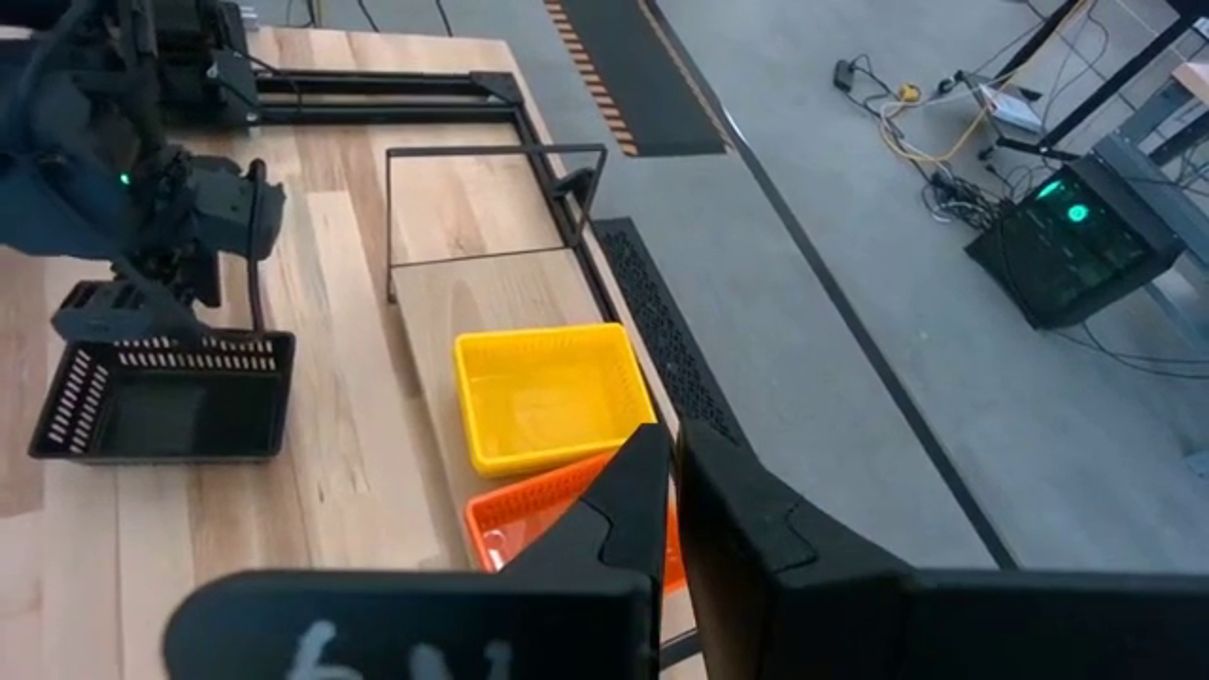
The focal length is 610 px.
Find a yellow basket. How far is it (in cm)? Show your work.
Position in the image: (552, 390)
Opposite edges: (545, 328), (565, 463)
Size in pixels = sqrt((565 - 545)^2 + (463 - 328)^2) = 136 px
True size ≈ 12.0 cm
Depth = focal length * true size / size in pixels = 610 * 12.0 / 136 = 53.8 cm
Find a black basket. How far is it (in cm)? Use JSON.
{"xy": [157, 399], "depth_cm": 51.3}
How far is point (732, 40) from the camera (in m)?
3.05
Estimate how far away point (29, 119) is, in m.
0.28
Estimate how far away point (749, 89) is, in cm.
284.0
